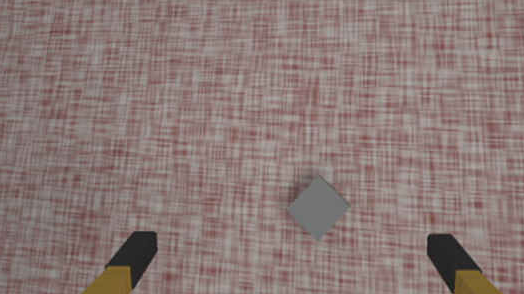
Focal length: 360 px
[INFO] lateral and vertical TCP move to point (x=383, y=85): right 8 cm and up 3 cm
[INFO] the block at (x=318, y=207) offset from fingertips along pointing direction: 15 cm
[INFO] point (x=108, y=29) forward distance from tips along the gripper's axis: 24 cm
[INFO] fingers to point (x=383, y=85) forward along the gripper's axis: 19 cm
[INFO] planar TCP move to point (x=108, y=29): left 18 cm and up 8 cm
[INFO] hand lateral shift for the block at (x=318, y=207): right 2 cm
